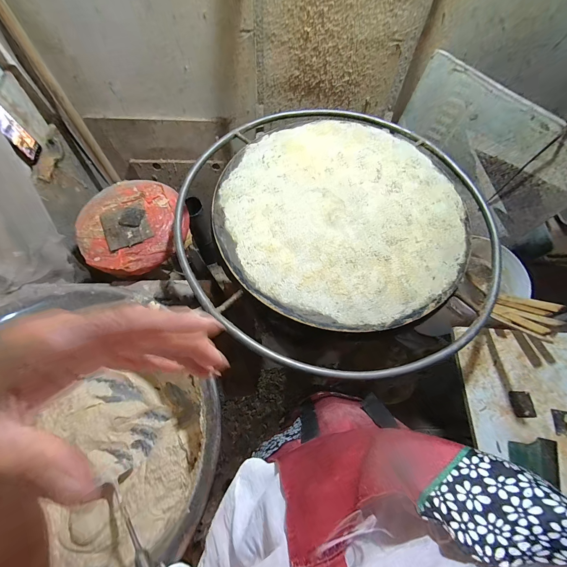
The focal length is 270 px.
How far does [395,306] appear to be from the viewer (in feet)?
1.912

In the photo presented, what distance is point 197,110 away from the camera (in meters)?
0.953

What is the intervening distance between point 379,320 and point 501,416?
0.439 m

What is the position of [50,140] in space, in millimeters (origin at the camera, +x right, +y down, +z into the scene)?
(-761, -465, 878)

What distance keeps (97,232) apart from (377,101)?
3.339 feet

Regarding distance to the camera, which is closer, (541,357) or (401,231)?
(401,231)

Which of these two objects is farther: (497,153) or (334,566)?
(497,153)

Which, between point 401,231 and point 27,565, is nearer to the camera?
point 27,565

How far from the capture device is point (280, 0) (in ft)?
2.345

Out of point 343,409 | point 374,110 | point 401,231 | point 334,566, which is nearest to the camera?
point 334,566

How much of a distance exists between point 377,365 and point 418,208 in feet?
2.668

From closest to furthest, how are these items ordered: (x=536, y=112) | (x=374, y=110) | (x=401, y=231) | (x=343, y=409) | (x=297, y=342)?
(x=343, y=409)
(x=401, y=231)
(x=536, y=112)
(x=374, y=110)
(x=297, y=342)

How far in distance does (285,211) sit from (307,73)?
0.549m

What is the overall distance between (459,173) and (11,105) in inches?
52.10

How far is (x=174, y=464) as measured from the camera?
1.938 ft

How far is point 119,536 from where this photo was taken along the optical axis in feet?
1.757

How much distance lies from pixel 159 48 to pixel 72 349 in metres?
1.029

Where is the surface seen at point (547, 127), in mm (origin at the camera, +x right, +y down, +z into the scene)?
(715, -423, 730)

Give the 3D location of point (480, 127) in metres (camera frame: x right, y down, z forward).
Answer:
(0.619, -0.491, 0.847)

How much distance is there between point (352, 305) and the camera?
0.580m

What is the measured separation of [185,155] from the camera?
43.38 inches

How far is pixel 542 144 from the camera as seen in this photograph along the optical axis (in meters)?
0.756

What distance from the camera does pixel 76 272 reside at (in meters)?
0.859
